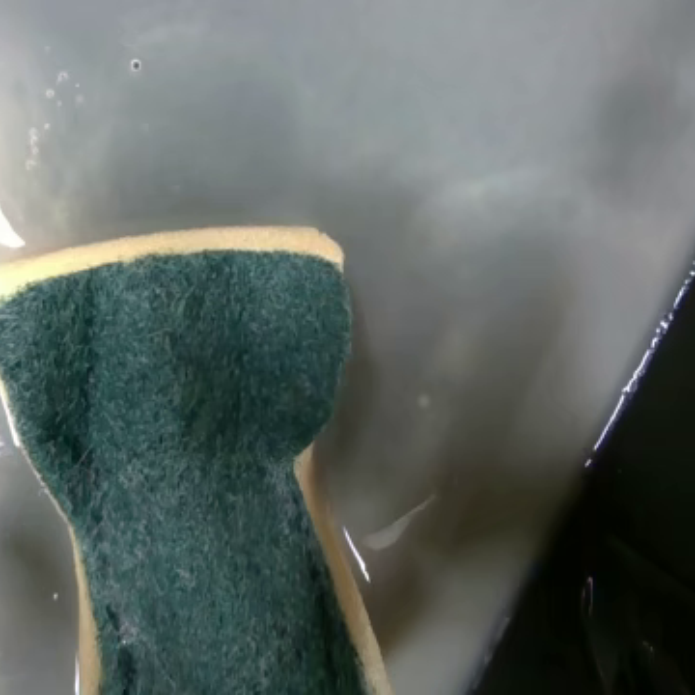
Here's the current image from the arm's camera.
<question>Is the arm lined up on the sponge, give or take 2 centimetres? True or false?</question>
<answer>False.</answer>
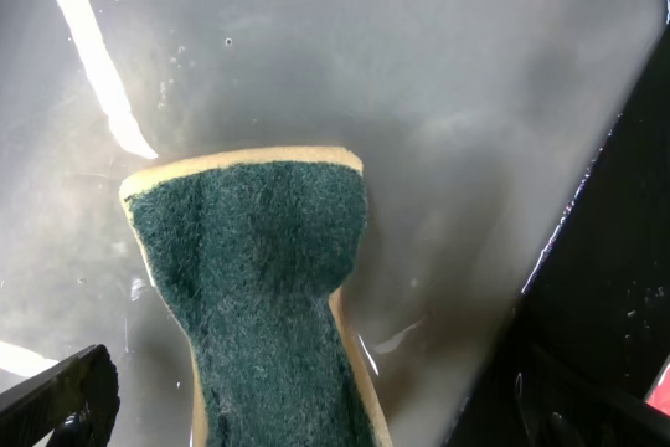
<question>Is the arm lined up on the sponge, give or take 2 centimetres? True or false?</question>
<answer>False.</answer>
